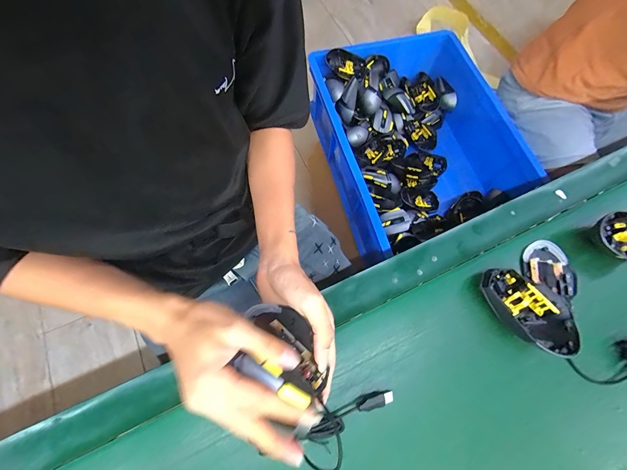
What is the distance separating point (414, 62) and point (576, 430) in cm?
96.1

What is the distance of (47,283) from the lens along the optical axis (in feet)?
0.898

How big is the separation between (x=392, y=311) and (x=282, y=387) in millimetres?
198

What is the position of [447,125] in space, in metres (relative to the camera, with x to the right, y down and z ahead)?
(0.429, -0.351, 0.883)

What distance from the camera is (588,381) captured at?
1.126 ft

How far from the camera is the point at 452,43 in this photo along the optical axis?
80.2cm

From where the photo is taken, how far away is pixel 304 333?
0.303 metres

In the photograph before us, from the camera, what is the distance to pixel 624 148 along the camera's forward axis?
18.31 inches

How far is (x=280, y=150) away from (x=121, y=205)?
0.192 meters

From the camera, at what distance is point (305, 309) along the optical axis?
26.3 cm

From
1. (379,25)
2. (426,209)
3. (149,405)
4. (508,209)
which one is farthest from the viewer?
(379,25)

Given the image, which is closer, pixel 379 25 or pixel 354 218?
pixel 354 218

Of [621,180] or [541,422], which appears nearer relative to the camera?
[541,422]

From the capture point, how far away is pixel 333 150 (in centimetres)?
77.5

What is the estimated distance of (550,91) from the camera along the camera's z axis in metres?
0.710

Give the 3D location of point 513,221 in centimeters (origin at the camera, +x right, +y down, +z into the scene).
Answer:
(30.6, -2.1, 42.0)

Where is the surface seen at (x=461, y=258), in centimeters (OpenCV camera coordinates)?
(21.5, 3.4, 39.9)

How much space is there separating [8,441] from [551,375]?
2.101ft

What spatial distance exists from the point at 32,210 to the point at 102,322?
3.473 feet

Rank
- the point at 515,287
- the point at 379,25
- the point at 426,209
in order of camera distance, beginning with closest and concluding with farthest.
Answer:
the point at 515,287
the point at 426,209
the point at 379,25

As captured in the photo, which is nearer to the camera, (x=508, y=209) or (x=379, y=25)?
(x=508, y=209)

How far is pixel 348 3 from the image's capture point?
1.706m

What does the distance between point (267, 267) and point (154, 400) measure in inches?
8.33
